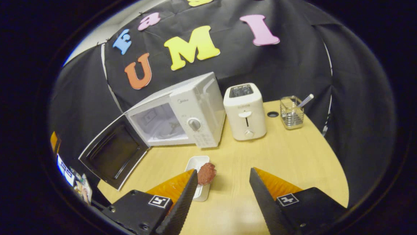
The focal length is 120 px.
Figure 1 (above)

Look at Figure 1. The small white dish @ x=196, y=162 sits thirty-five centimetres from the camera.
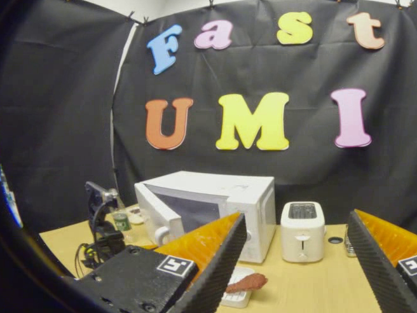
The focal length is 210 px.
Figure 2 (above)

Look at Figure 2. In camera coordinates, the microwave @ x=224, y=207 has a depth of fifty-seven centimetres.
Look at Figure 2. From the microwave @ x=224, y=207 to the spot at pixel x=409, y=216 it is eighty-seven centimetres.
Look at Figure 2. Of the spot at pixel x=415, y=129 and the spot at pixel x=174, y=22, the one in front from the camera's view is the spot at pixel x=415, y=129.
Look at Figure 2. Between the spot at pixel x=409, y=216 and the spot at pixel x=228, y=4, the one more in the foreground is the spot at pixel x=409, y=216.
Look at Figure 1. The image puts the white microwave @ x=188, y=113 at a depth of thirty-five centimetres.
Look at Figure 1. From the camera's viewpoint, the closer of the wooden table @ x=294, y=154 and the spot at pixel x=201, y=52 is the wooden table @ x=294, y=154.
